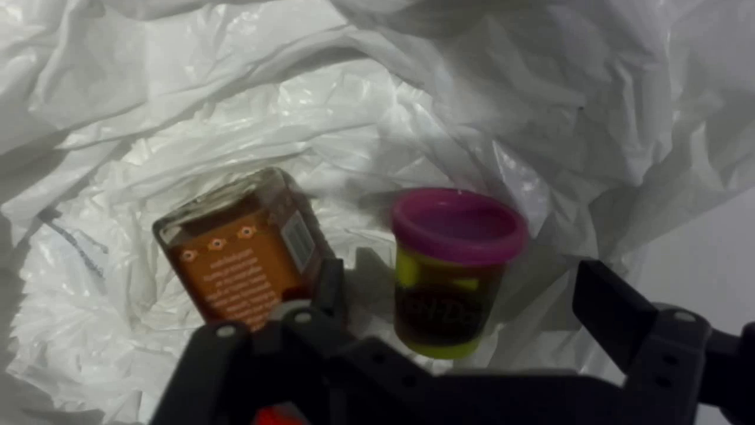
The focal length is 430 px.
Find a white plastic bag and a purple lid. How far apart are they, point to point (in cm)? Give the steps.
White plastic bag: pixel (562, 107), depth ≈ 15.2 cm
Purple lid: pixel (455, 225), depth ≈ 16.7 cm
Offset in the image plane ≈ 5.5 cm
Depth offset = 16.7 − 15.2 = 1.5 cm
Straight-line distance = √(offset in the image plane² + depth offset²) = √(5.5² + 1.5²) = 5.7 cm
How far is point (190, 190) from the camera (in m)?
0.186
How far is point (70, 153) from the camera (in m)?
0.179
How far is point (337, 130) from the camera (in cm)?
18.0
